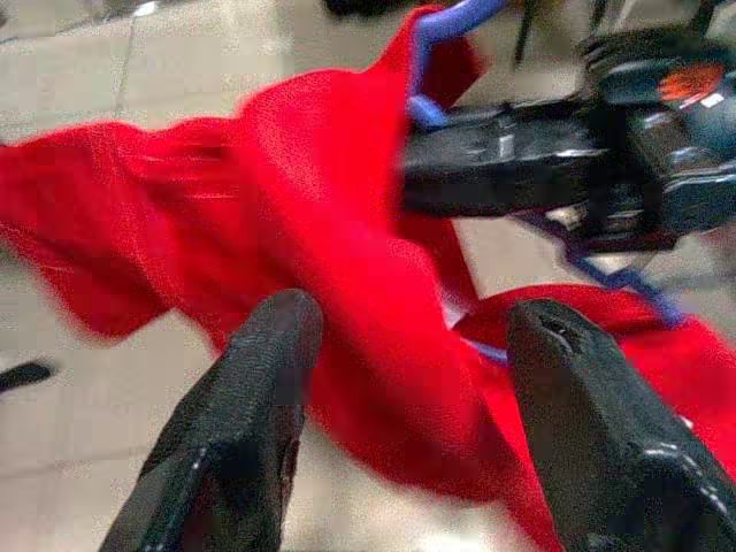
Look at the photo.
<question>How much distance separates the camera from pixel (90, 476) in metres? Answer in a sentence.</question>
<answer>That's 0.901 meters.</answer>
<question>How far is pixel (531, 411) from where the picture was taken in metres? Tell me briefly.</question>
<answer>Close to 0.088 meters.</answer>
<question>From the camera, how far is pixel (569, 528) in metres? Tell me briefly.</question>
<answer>Depth: 0.073 meters.</answer>
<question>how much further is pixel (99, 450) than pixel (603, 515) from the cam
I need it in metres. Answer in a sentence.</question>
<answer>Depth difference is 0.850 meters.</answer>
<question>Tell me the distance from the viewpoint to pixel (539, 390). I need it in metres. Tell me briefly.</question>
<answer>Looks like 0.083 meters.</answer>
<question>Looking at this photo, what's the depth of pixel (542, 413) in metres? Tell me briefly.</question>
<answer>Close to 0.082 meters.</answer>
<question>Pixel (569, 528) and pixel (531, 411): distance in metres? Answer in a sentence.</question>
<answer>It's about 0.021 meters.</answer>
